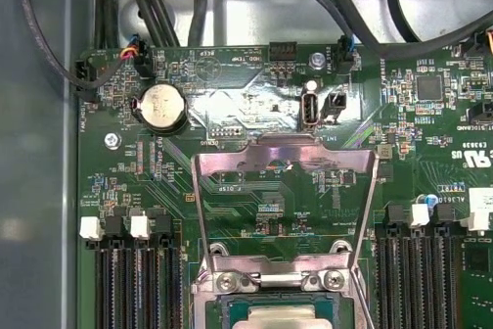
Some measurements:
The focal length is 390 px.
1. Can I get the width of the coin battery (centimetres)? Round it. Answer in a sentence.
It's about 2 centimetres across.
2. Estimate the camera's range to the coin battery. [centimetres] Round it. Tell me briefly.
Roughly 17 centimetres from the viewpoint.
